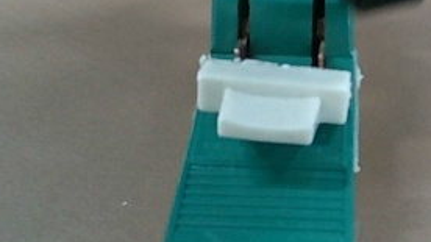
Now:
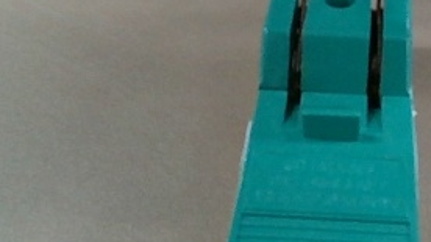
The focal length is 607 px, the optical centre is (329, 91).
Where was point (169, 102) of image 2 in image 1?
[130, 72]
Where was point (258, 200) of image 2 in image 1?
[205, 152]
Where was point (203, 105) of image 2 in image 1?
[163, 75]
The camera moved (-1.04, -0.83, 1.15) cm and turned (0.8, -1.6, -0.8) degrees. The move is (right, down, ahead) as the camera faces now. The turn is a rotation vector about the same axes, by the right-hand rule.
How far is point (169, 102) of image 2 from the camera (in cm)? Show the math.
Match in image 1: (130, 72)
Lens distortion: small
Corrected for the turn = (130, 72) rotated by (-0.8, 1.6, 0.8) degrees = (149, 78)
Parallax in y = 78 − 102 = -24 px
Pixels from centre = 78 − 91 = -13 px
Depth = (focal length × move down − pixels from centre × move ahead) / parallax = (607 × (-0.83) − (-13) × 1.15) / (-24) = (-503.81 − (-14.95)) / (-24) = -488.86 / (-24) = 20.4 cm
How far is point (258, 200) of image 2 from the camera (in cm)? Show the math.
Match in image 1: (205, 152)
Lens distortion: small
Corrected for the turn = (205, 152) rotated by (-0.8, 1.6, 0.8) degrees = (221, 159)
Parallax in y = 159 − 200 = -41 px
Pixels from centre = 159 − 91 = 68 px
Depth = (focal length × move down − pixels from centre × move ahead) / parallax = (607 × (-0.83) − 68 × 1.15) / (-41) = (-503.81 − 78.2) / (-41) = -582.01 / (-41) = 14.2 cm
